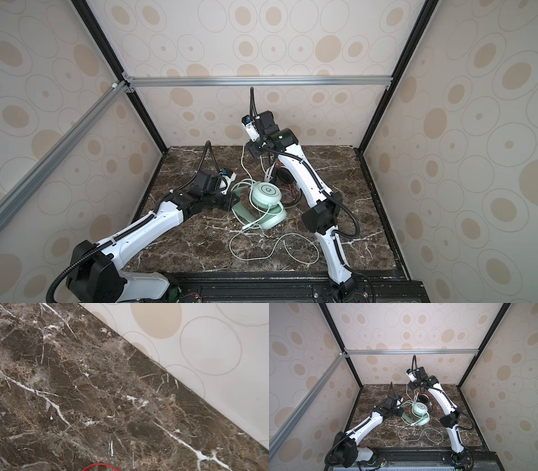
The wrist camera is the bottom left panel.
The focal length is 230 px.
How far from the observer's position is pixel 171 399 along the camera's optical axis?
456 millimetres

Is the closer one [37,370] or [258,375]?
[258,375]

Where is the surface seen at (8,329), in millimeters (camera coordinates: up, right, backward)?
(107, -258, -466)

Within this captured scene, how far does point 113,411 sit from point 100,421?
31 mm

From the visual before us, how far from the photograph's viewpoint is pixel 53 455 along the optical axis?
0.37 meters

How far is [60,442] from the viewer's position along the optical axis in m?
0.38

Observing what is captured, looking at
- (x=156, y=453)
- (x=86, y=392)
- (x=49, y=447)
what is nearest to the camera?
(x=49, y=447)

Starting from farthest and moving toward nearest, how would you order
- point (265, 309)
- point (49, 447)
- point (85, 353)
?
1. point (85, 353)
2. point (49, 447)
3. point (265, 309)

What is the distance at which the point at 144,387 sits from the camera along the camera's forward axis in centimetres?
45.9

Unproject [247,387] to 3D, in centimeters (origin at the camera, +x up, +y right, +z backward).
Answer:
(-0.4, 18.5, -40.5)

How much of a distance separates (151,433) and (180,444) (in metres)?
0.06

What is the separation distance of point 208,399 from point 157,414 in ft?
0.36

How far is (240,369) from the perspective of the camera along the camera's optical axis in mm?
392

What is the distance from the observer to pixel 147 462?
1.278 feet

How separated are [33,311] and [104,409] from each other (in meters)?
0.26

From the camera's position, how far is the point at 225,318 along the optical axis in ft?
1.17

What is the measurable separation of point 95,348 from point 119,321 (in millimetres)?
72

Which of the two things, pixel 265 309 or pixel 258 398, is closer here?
pixel 265 309

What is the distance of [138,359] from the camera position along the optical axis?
0.49 meters

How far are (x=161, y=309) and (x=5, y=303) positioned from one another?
0.33 metres

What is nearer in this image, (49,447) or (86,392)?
(49,447)

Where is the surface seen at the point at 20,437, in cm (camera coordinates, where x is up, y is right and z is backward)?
(-8.1, -19.5, -37.0)

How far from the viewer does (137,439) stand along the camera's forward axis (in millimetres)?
407
